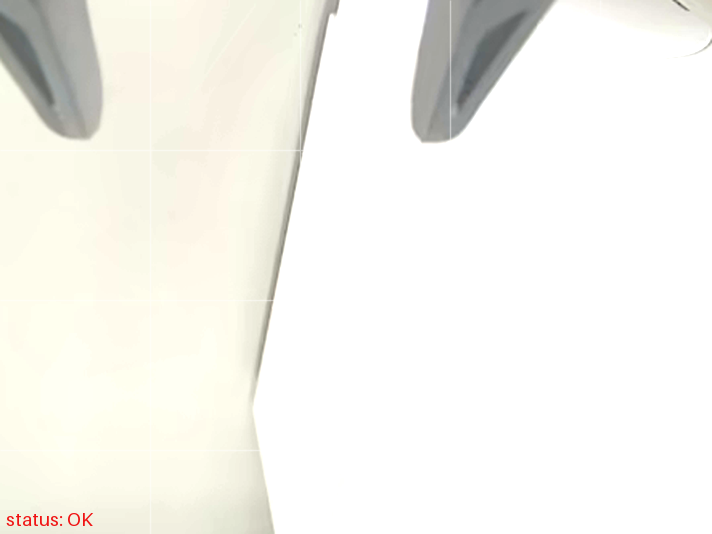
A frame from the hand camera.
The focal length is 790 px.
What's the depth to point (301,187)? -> 51 centimetres
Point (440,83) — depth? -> 9 centimetres
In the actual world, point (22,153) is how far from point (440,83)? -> 43 centimetres
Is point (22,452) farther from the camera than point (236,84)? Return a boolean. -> true
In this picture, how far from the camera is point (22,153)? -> 47 centimetres
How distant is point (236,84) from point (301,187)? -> 8 centimetres
